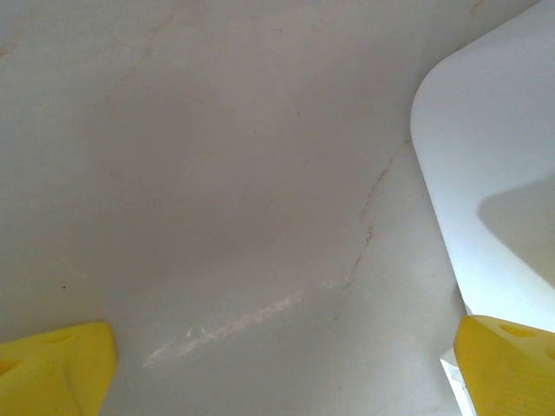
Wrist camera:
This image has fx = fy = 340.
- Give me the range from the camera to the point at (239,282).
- Looks like 10.1 cm.
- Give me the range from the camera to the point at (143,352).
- Looks like 9.5 cm.
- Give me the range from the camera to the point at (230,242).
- Looks like 9.6 cm.
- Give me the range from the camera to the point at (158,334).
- Looks like 9.6 cm.
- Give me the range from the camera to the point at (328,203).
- Looks like 10.4 cm.
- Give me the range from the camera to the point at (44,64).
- Looks like 7.2 cm.
